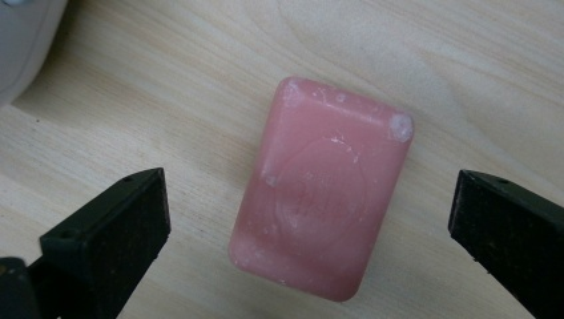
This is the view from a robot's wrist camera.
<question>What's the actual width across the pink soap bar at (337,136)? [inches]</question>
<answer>2 in or so.</answer>
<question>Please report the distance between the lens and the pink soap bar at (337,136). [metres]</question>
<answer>Roughly 0.10 m.</answer>
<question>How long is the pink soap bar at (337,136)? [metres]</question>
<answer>around 0.07 m</answer>
